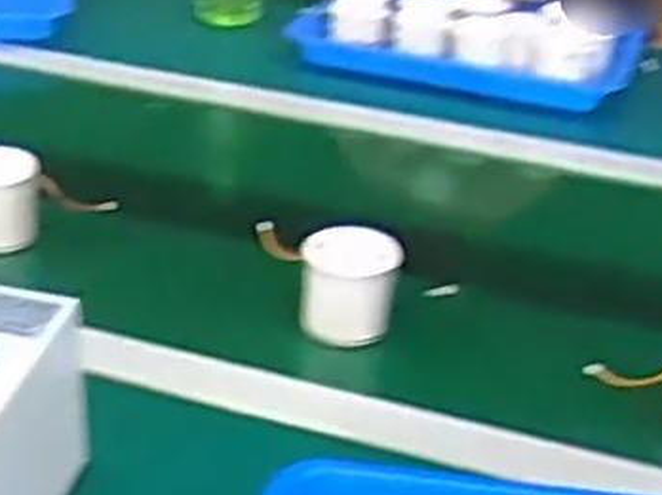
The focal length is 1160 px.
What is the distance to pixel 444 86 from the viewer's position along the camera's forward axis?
1.199m

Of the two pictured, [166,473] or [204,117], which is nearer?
[166,473]

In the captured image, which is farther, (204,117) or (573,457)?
(204,117)

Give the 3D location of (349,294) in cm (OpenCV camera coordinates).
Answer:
(1.1, 2.9, 71.1)

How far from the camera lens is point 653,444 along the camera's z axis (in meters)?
0.690

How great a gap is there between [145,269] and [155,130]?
0.585 meters

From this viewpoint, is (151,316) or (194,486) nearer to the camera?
(194,486)

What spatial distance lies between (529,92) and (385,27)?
0.506 feet

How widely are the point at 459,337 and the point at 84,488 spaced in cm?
29.4

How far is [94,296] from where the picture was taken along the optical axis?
2.629 feet

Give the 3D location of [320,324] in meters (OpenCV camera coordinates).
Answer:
(-0.007, 0.049, 0.725)

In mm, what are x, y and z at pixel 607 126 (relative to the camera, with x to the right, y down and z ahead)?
(275, -119, 1189)

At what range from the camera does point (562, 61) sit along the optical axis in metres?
1.128

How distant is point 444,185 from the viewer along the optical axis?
4.260 feet

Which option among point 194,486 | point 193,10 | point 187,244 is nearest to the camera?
point 194,486

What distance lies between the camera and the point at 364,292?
713 mm

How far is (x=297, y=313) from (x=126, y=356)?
0.123 meters

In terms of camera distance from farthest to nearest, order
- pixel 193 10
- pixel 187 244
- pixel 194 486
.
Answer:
pixel 193 10 → pixel 187 244 → pixel 194 486

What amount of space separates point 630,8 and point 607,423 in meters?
0.785

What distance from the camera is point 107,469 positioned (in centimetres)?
59.4

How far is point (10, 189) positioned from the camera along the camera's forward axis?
0.793 meters

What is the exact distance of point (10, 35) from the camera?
3.854 feet

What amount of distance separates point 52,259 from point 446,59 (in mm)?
493
